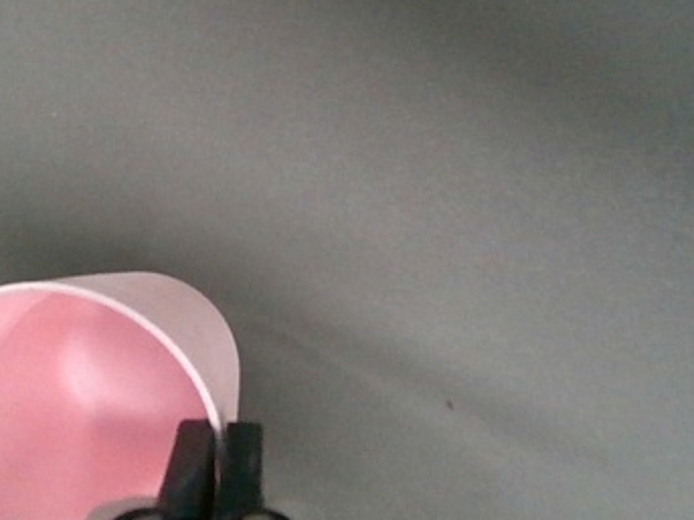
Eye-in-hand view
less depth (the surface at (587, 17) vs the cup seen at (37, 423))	the cup seen at (37, 423)
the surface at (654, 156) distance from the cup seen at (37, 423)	0.208 meters
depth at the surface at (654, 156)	0.265 meters
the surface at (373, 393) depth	0.271 meters
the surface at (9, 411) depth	0.200 meters
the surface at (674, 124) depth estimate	0.265 meters
